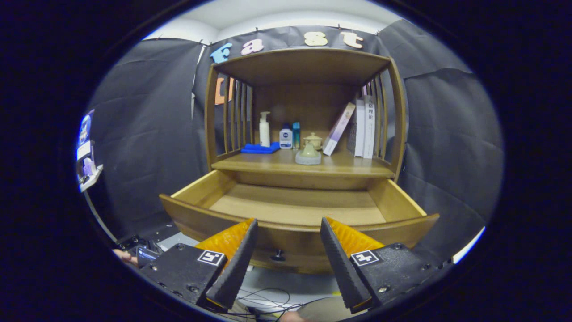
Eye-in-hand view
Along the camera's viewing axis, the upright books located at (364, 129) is 461 mm out.
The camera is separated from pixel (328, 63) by 337 mm.
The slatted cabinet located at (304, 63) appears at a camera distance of 351 mm.
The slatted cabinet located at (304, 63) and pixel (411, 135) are 824 mm apart.
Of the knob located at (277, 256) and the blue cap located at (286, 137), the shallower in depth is the knob.
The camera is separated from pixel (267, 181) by 499 mm.
